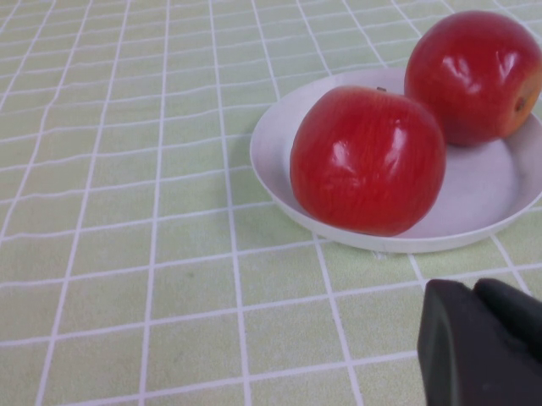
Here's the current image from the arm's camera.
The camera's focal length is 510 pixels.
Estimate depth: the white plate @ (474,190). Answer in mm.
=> ~309 millimetres
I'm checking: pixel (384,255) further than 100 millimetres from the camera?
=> Yep
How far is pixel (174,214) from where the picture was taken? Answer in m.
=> ~0.324 metres
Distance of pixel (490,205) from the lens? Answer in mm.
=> ~299 millimetres
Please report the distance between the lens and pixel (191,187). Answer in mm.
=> ~343 millimetres
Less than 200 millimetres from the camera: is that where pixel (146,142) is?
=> Nope
